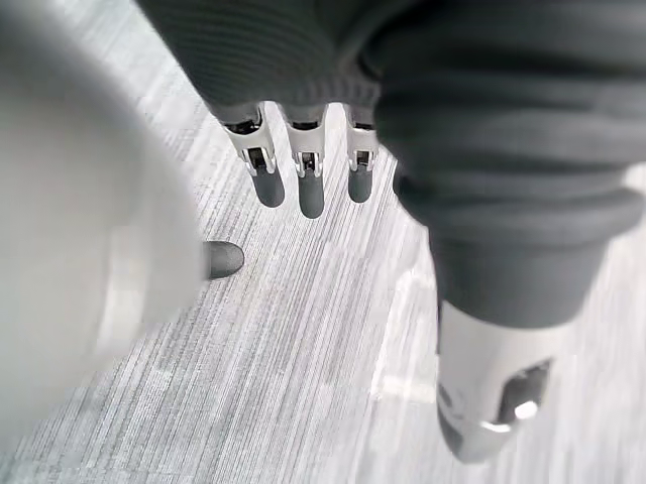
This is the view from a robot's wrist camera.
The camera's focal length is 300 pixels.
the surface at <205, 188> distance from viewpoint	511mm
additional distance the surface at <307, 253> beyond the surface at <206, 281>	85mm
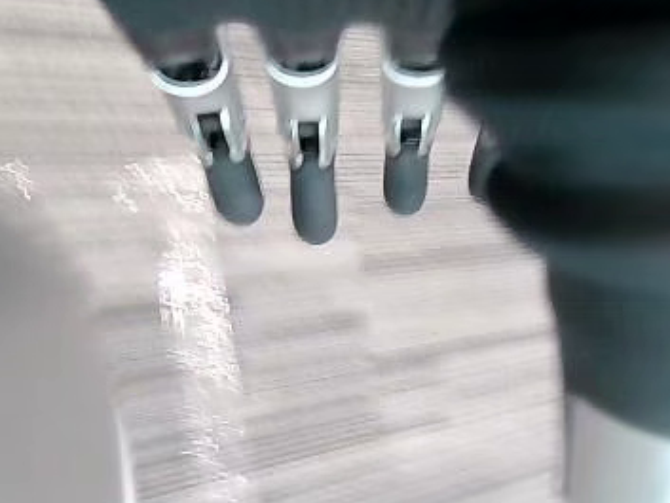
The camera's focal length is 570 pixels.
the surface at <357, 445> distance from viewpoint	631mm
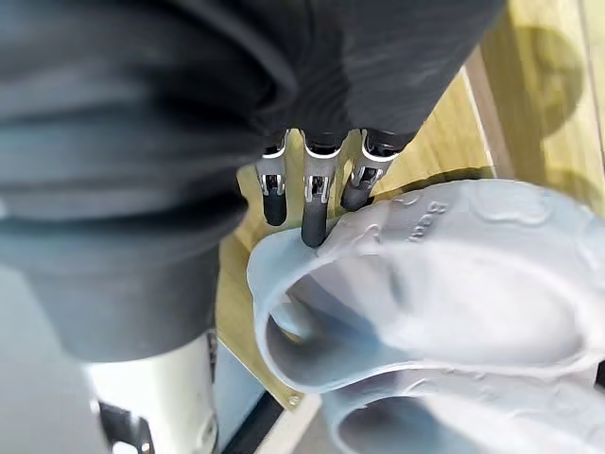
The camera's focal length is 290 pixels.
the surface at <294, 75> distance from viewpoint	54mm
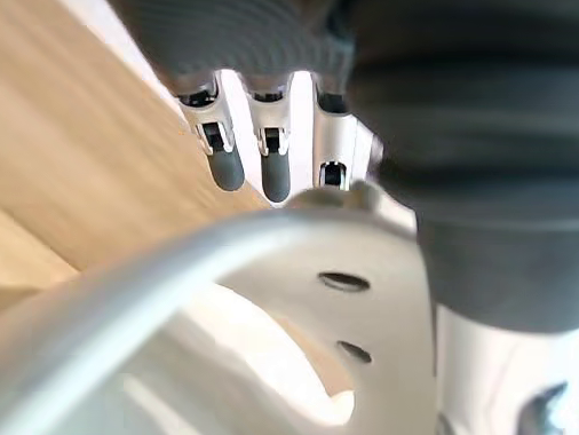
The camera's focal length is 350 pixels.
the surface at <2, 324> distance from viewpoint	90mm
